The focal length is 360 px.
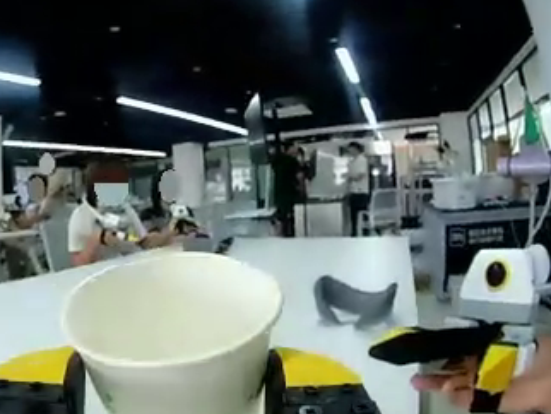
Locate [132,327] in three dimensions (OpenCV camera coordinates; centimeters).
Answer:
(-5.2, 4.7, 12.4)

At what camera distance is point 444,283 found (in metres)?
2.632

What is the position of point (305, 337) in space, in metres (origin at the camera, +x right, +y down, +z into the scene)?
(0.062, 0.232, 0.623)

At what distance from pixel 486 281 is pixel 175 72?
4.569m

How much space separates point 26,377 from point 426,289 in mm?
3456

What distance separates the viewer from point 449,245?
2.610 m

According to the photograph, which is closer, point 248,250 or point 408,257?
point 408,257

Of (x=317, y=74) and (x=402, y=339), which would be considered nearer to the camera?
(x=402, y=339)

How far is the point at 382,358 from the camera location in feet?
0.805

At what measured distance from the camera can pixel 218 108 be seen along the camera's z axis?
5598 millimetres

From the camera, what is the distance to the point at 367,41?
385.4 cm

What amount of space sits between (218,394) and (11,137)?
20.575ft

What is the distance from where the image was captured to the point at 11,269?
303.2cm

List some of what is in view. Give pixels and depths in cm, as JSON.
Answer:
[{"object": "single paper cup", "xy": [173, 375], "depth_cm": 8.2}]

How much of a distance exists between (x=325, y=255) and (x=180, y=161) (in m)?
4.527

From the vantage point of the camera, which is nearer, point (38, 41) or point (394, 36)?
point (38, 41)

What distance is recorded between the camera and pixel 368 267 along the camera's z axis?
44.44 inches

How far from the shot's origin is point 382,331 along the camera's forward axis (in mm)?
623
